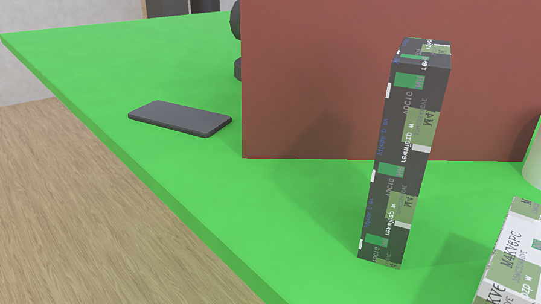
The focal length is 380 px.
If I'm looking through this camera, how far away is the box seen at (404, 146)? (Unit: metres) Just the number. 0.287
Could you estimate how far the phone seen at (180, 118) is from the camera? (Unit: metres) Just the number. 0.597
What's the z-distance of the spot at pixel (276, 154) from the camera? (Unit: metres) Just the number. 0.506
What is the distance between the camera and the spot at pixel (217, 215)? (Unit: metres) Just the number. 0.401
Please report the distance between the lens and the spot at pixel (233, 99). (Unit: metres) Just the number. 0.700
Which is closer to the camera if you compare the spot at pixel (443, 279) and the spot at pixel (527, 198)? spot at pixel (443, 279)
